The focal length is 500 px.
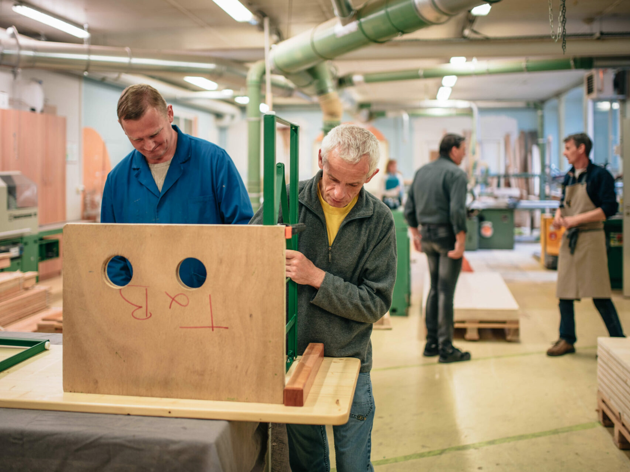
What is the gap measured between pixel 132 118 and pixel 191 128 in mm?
10560

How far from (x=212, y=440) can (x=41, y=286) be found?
3.19 metres

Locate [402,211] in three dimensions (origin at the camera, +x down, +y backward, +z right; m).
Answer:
(-0.25, -5.08, 0.90)

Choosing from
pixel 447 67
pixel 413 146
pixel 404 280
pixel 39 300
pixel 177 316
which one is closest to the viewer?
pixel 177 316

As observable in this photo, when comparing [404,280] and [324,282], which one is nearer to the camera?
[324,282]

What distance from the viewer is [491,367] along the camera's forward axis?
3.61 metres

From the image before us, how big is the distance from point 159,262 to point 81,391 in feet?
1.22

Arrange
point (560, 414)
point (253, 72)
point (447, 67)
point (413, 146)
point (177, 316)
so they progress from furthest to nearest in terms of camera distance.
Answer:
point (413, 146) → point (447, 67) → point (253, 72) → point (560, 414) → point (177, 316)

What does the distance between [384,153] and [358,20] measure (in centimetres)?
947

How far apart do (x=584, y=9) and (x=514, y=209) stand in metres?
3.94

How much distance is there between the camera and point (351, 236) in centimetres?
146

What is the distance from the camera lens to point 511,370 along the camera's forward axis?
11.6 ft

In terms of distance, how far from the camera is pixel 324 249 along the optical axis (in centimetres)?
148

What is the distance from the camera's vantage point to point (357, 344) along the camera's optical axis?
148 cm

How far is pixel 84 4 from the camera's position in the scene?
550 centimetres

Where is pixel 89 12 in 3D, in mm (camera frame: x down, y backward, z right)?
(-2601, -5826, -2618)

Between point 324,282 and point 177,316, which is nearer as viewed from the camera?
point 177,316

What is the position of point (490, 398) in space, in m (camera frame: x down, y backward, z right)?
(1.02, -3.10, 1.10)

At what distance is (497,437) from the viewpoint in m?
2.61

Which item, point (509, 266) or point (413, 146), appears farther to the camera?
point (413, 146)

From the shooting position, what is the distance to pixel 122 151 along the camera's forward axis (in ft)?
29.7

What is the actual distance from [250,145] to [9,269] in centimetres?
285

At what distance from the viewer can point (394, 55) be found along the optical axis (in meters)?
5.87
